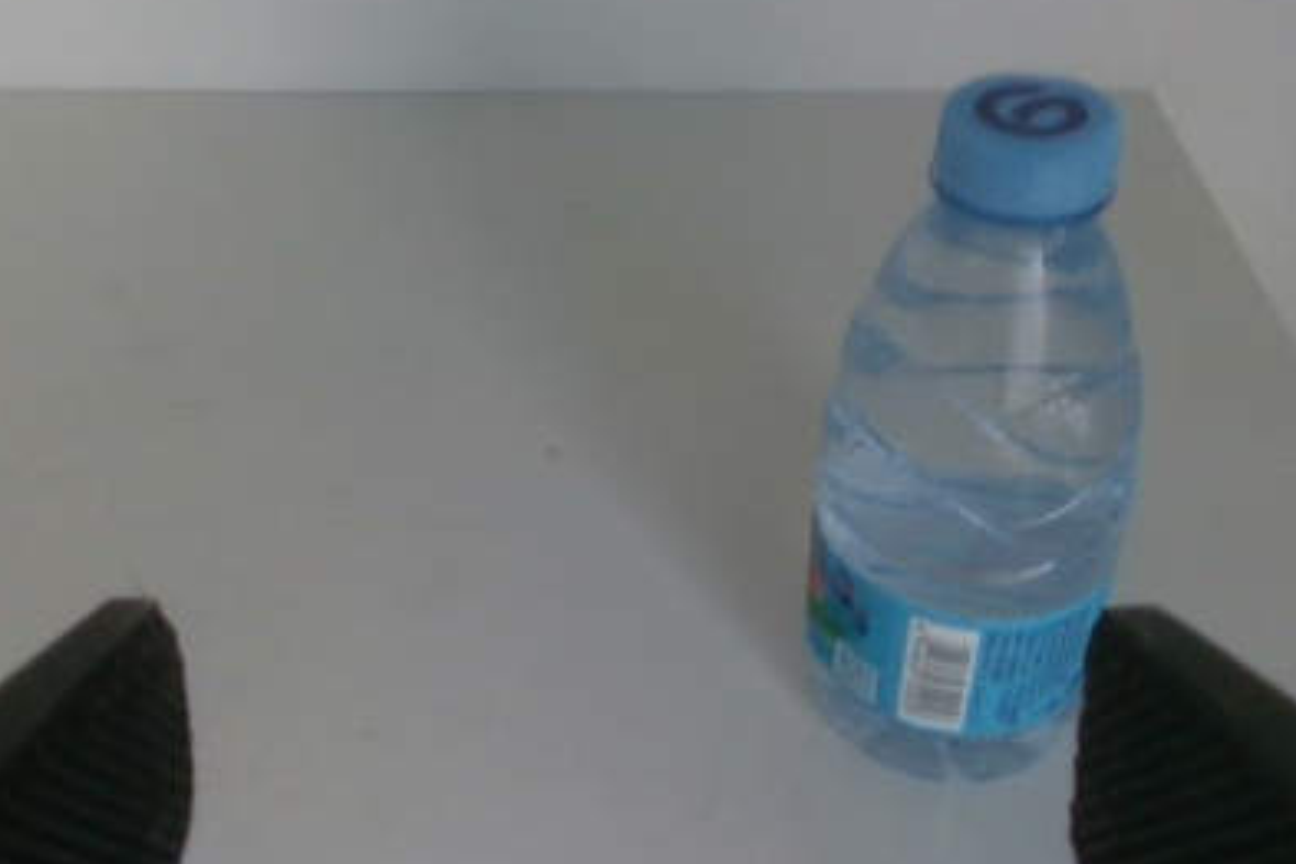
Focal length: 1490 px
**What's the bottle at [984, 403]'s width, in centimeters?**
~6.0 cm

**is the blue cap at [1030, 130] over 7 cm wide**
nope

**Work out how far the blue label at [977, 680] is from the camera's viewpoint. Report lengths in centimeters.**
~31.2 cm

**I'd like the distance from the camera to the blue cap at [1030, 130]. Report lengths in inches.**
~9.9 in

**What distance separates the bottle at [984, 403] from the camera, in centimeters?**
~28.5 cm

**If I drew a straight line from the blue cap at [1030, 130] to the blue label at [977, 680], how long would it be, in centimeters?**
~12.4 cm

